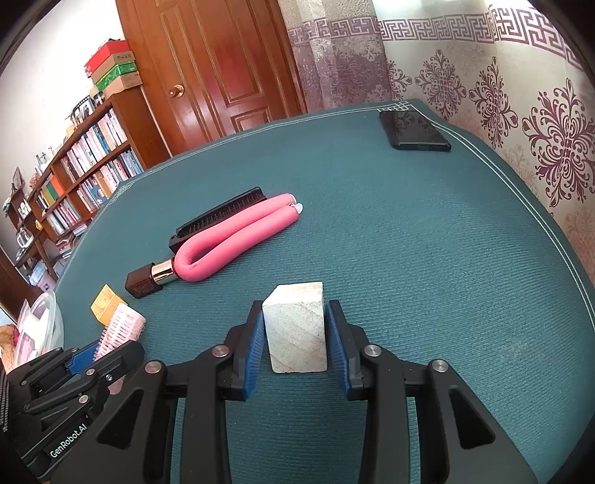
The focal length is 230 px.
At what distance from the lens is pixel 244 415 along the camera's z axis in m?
0.096

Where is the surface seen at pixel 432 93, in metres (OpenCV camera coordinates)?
(0.273, -0.305, 0.309)

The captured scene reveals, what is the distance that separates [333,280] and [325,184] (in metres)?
0.112

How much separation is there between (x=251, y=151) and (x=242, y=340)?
31.3cm

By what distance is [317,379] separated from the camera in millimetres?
103

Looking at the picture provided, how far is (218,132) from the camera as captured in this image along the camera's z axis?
1000 mm

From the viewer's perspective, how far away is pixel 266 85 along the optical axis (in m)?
0.849

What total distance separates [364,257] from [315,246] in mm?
37

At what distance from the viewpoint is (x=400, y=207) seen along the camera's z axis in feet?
0.554

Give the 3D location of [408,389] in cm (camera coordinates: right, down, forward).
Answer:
(4.1, 5.0, 6.3)

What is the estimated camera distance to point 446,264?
0.124m

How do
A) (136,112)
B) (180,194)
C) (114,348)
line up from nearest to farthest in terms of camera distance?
(114,348) < (180,194) < (136,112)

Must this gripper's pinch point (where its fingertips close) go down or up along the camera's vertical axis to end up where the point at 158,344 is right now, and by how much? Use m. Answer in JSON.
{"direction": "down", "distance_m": 0.036}

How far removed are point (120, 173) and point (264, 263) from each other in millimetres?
1317

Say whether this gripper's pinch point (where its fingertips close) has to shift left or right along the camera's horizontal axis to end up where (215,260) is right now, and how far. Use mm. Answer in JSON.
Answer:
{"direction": "left", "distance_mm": 59}

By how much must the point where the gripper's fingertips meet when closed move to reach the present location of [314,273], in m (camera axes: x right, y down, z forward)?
(0.013, -0.020, 0.020)

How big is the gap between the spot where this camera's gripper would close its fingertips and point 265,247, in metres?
0.064

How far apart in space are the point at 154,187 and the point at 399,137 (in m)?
0.418

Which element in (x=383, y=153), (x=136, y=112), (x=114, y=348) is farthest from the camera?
(x=136, y=112)

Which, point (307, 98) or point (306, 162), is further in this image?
point (307, 98)

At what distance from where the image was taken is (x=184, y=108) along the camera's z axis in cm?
89.1

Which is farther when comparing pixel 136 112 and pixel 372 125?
pixel 136 112

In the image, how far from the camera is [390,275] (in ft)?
0.435

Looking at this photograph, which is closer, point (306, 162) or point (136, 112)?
point (306, 162)

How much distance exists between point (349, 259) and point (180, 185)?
297 millimetres

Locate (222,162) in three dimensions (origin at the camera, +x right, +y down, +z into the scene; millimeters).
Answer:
(-112, -135, 331)

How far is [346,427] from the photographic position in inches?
3.23
